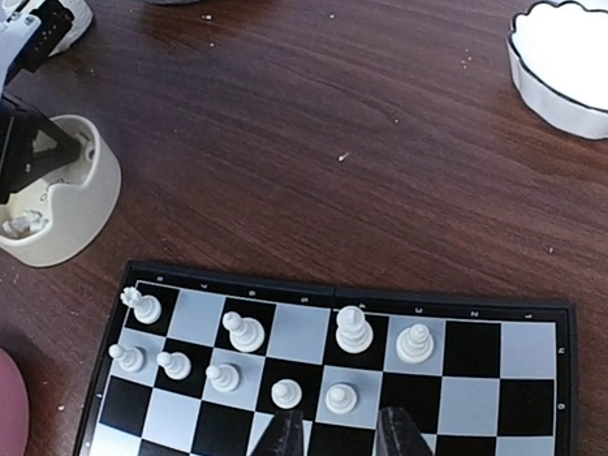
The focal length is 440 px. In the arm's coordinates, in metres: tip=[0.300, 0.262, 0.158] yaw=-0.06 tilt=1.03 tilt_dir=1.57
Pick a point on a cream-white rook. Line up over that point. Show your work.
Cream-white rook: pixel (354, 334)
Spot straight below the gripper: (370, 447)
Gap right in the image ≈ -0.006 m
Gap up in the image ≈ 0.059 m
Image right, in the arm's axes = (cos(yaw), sin(yaw)) = (cos(-0.06), sin(-0.06)) = (0.998, -0.060)
Image up, in the arm's axes = (-sin(yaw), cos(yaw)) = (0.060, 0.998)
Move = gap right × image right + gap up × image up = -0.006 × (0.998, -0.060) + 0.059 × (0.060, 0.998) = (-0.002, 0.059) m
New position = tip + move = (0.300, 0.262) + (-0.002, 0.059) = (0.298, 0.321) m
Length of the move = √((-0.002)² + 0.059²) = 0.059 m
Already lined up (within 0.02 m)? 0.059 ≥ 0.02, so no
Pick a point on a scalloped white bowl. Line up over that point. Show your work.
Scalloped white bowl: pixel (585, 72)
Spot straight below the gripper: (370, 447)
Gap right in the image ≈ 0.206 m
Gap up in the image ≈ 0.267 m
Image right, in the arm's axes = (cos(yaw), sin(yaw)) = (cos(-0.06), sin(-0.06)) = (0.998, -0.060)
Image up, in the arm's axes = (-sin(yaw), cos(yaw)) = (0.060, 0.998)
Move = gap right × image right + gap up × image up = 0.206 × (0.998, -0.060) + 0.267 × (0.060, 0.998) = (0.222, 0.254) m
New position = tip + move = (0.300, 0.262) + (0.222, 0.254) = (0.522, 0.516) m
Length of the move = √(0.222² + 0.254²) = 0.337 m
Already lined up (within 0.02 m)? 0.337 ≥ 0.02, so no
